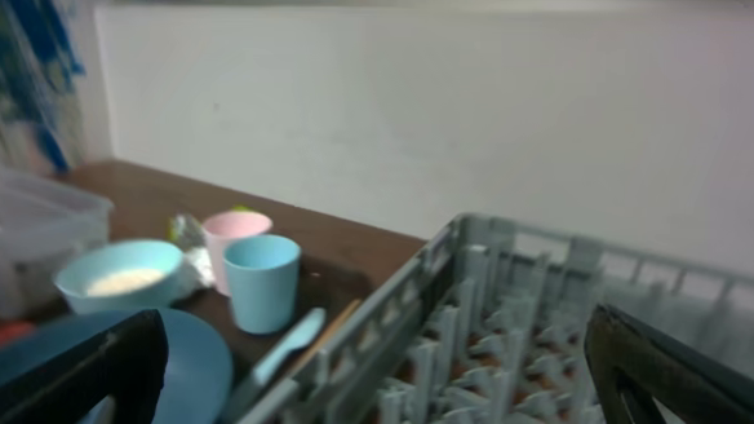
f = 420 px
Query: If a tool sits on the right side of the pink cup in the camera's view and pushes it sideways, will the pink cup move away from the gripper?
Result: yes
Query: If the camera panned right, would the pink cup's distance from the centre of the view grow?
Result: yes
